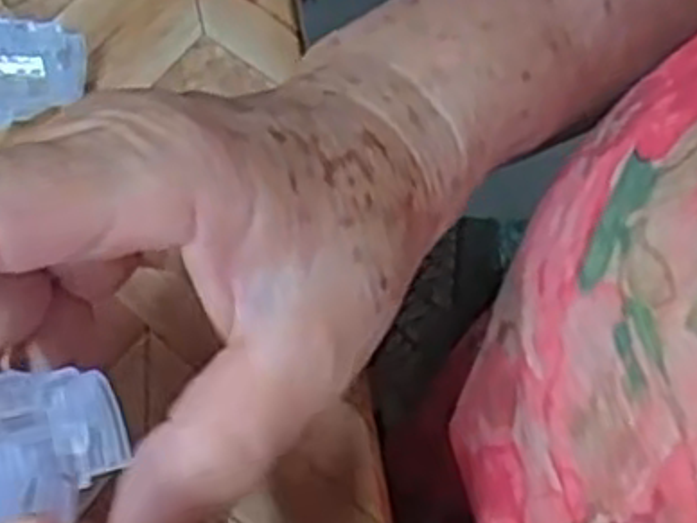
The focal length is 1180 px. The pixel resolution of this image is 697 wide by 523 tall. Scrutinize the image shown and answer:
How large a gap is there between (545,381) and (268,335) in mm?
102

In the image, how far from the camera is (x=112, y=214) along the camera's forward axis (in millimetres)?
212

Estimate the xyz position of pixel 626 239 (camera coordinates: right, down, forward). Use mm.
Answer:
(64, -5, 285)

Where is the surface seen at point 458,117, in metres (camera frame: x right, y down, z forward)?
(0.025, -0.034, 0.281)

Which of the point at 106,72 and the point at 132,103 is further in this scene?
the point at 106,72

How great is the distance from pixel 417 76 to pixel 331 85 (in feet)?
0.071

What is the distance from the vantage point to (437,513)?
36.9cm

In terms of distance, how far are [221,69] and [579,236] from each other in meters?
0.124

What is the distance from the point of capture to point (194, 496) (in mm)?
222

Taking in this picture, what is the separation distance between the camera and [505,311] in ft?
1.140

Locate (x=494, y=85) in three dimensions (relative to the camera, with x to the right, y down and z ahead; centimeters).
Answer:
(3.5, -4.3, 28.9)

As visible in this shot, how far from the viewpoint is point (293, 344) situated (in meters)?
0.235

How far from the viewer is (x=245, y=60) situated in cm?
36.3

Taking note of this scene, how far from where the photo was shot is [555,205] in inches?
12.53

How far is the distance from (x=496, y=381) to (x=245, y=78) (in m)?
0.117

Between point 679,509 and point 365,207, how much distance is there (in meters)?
0.097

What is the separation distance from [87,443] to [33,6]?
0.199m

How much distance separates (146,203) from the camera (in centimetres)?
21.6

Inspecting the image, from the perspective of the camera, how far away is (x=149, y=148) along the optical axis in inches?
8.58
